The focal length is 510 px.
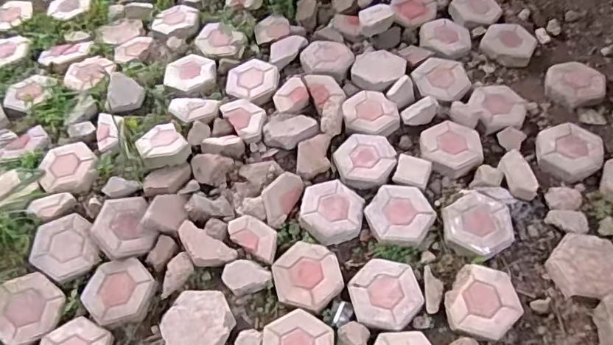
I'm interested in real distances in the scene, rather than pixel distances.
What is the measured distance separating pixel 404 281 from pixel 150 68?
48.40 inches

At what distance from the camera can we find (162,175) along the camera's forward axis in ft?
5.459

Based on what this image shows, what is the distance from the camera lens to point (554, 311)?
4.613 ft

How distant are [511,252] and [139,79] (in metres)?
1.425

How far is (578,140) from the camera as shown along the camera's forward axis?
164.2 centimetres

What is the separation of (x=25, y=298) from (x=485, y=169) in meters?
1.445

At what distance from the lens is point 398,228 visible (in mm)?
1518

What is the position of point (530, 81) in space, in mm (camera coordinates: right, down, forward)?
(833, -339, 1884)

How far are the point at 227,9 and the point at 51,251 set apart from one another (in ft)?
3.796

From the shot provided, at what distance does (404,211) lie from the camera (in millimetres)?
1547

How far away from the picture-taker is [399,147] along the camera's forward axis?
175.1 centimetres

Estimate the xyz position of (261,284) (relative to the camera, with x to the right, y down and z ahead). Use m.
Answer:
(-0.134, 0.330, 1.495)

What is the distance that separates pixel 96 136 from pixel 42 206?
0.306 metres

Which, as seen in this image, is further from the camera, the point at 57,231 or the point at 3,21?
the point at 3,21

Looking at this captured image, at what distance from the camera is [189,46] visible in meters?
2.012

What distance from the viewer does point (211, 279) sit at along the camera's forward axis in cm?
153.0

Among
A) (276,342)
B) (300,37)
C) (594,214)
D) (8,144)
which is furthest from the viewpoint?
(300,37)

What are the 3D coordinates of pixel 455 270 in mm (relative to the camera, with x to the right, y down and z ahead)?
(445, 293, 1508)

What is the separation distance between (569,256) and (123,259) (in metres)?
1.303

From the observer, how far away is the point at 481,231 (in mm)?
1507

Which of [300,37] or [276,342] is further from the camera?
[300,37]

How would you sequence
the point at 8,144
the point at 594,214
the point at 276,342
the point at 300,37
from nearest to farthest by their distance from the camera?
1. the point at 276,342
2. the point at 594,214
3. the point at 8,144
4. the point at 300,37
